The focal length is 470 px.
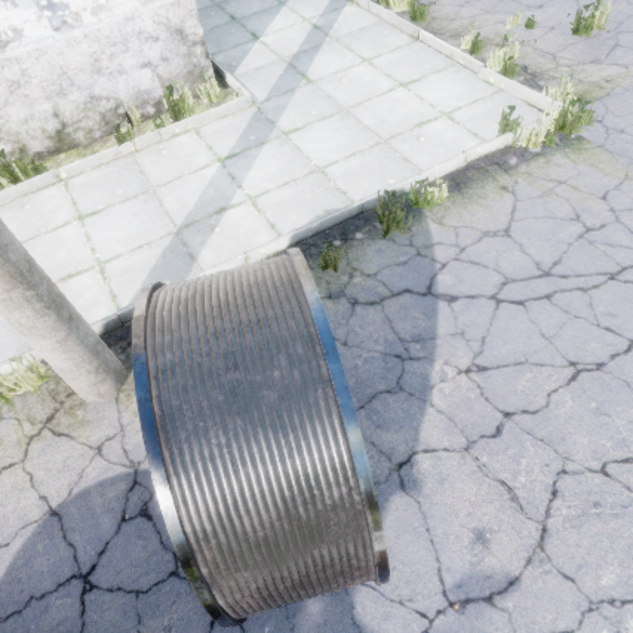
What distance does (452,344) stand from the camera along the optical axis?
4.50m

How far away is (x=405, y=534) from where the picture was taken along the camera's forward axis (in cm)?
344

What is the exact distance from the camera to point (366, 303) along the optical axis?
4.93m

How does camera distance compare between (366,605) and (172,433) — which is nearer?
(172,433)

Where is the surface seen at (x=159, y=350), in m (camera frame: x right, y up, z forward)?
(-0.72, -0.17, 2.15)

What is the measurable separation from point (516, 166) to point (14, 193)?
6.61m

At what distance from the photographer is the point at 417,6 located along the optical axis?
8616 millimetres

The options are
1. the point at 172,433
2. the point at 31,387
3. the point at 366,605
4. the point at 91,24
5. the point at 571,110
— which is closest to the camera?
the point at 172,433

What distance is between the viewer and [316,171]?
6.43 m

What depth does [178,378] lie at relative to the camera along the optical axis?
2078 millimetres

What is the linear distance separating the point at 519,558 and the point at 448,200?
13.1 feet

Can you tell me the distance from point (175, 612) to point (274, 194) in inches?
187

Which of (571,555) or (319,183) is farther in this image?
(319,183)

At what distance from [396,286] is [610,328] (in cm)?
202

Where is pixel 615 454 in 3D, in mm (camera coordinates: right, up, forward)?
(2373, -1107, 3691)

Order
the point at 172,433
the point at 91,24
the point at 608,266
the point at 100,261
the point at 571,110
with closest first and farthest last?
1. the point at 172,433
2. the point at 608,266
3. the point at 100,261
4. the point at 571,110
5. the point at 91,24

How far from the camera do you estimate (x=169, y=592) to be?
10.9ft

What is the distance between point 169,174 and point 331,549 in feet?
19.4

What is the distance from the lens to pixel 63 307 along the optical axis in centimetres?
375

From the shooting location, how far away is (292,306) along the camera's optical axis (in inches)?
88.9

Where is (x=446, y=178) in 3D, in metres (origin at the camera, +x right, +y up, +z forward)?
(1.59, 1.64, 6.07)

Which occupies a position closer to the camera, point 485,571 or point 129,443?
point 485,571

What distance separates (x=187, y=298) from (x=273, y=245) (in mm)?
3070
